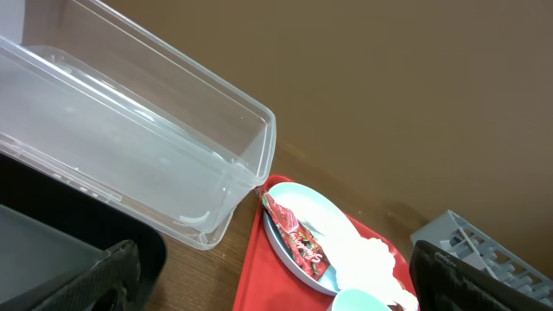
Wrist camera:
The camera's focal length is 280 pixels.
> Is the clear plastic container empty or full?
The clear plastic container appears to be empty.
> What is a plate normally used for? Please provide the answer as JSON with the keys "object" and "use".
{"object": "plate", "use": "holding and serving food"}
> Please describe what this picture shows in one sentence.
The picture shows a clear plastic container and a dark bin on the left of a brown surface, a red tray holding a plate, a patterned red item and a crumpled white item, and a grey slotted rack at the right edge.
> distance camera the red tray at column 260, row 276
30 centimetres
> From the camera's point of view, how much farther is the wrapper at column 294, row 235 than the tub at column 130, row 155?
11 centimetres
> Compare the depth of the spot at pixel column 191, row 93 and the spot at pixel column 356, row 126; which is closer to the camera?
the spot at pixel column 191, row 93
